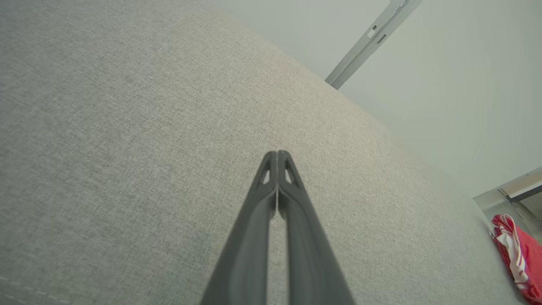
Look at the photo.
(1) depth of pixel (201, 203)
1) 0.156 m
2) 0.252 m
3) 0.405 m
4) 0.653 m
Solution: 1
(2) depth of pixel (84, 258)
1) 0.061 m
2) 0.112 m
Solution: 2
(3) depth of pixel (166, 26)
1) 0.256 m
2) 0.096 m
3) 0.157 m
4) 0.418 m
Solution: 1
